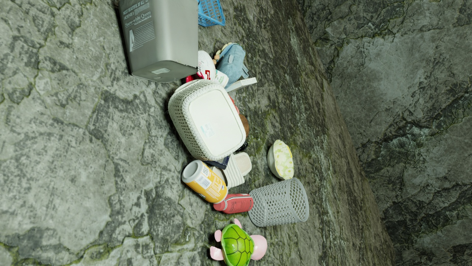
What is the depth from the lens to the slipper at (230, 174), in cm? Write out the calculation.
Edges: (218, 176), (249, 156)
Real size across the line of sight ~ 13.0 cm
Apparent size = sqrt((249 - 218)**2 + (176 - 156)**2) = 37 px
Focal length ~ 340 px
Distance from the camera = focal length * real size / apparent size = 340 * 13.0 / 37 = 119.5 cm
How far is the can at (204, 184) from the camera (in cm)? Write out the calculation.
Edges: (185, 166), (224, 198)
Real size across the line of sight ~ 15.2 cm
Apparent size = sqrt((224 - 185)**2 + (198 - 166)**2) = 50 px
Distance from the camera = focal length * real size / apparent size = 340 * 15.2 / 50 = 103.4 cm
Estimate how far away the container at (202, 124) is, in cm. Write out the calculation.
Edges: (186, 82), (224, 158)
Real size across the line of sight ~ 25.0 cm
Apparent size = sqrt((224 - 186)**2 + (158 - 82)**2) = 85 px
Distance from the camera = focal length * real size / apparent size = 340 * 25.0 / 85 = 100.0 cm
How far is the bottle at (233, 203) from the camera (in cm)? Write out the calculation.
Edges: (213, 205), (253, 202)
Real size across the line of sight ~ 13.4 cm
Apparent size = sqrt((253 - 213)**2 + (205 - 202)**2) = 40 px
Distance from the camera = focal length * real size / apparent size = 340 * 13.4 / 40 = 113.9 cm
